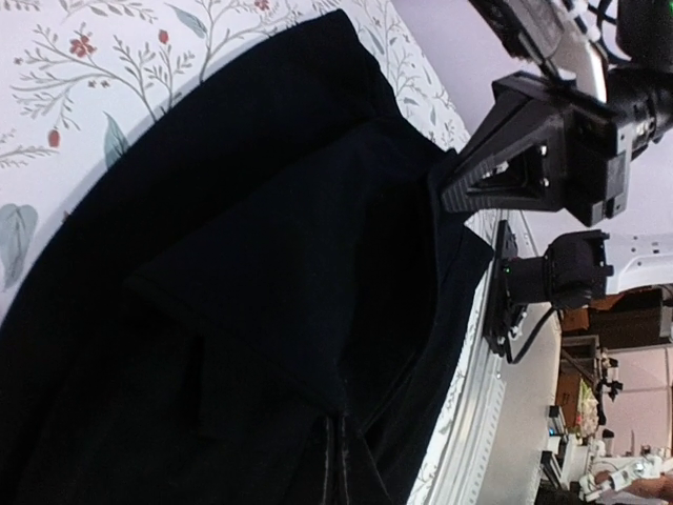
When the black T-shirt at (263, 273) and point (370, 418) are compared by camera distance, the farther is point (370, 418).
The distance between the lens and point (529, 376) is 54 cm.
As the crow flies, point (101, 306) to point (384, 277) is 16 cm.
